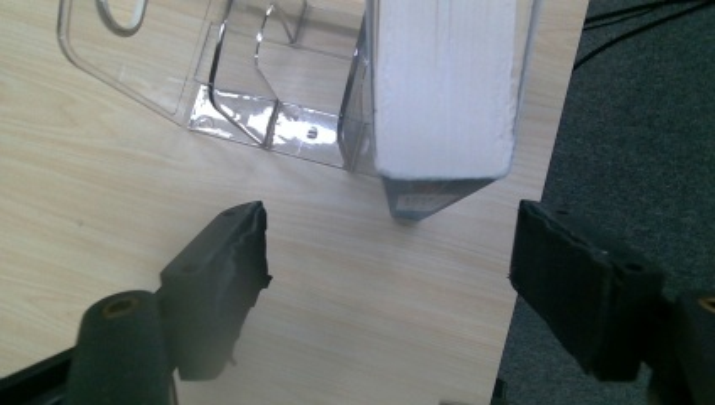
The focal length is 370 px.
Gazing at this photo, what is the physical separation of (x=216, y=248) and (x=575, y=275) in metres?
0.07

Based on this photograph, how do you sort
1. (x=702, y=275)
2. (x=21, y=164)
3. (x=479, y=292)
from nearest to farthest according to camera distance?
(x=479, y=292) → (x=21, y=164) → (x=702, y=275)

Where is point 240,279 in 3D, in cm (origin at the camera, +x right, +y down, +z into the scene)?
(-2.7, 1.8, 8.5)

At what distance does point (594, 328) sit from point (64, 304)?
1.358 ft

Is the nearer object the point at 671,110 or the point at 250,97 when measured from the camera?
the point at 250,97

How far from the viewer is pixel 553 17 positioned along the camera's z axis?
1.085ft

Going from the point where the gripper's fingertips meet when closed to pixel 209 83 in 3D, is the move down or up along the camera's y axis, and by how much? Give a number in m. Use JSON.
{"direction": "up", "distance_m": 0.075}

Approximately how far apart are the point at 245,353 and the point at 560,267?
0.30 m

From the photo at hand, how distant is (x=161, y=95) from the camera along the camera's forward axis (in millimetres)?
342

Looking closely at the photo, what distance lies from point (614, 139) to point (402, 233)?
1034 millimetres

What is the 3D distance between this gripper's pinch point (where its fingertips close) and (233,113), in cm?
17.5

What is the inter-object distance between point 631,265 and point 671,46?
4.619 feet

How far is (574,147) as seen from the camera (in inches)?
41.44

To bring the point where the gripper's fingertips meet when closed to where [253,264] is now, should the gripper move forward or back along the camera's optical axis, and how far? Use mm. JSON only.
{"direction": "back", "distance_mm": 19}

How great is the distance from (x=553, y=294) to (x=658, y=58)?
4.480 ft

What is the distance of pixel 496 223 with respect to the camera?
318 mm

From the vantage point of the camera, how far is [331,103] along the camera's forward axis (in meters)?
0.33

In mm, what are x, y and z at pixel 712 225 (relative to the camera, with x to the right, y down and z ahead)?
(994, 65, 1018)

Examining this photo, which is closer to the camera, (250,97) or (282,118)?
(250,97)

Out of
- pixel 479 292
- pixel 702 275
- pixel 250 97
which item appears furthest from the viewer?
pixel 702 275

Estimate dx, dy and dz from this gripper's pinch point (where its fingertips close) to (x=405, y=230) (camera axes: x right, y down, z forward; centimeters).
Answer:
(3.4, 1.8, 20.8)

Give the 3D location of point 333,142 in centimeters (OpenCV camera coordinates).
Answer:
(-2.1, -5.3, 33.0)

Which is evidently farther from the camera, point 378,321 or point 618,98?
point 618,98

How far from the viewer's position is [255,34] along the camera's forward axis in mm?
255

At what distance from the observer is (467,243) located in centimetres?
31.8

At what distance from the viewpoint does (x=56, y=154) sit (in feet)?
1.13

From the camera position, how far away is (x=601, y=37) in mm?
1073
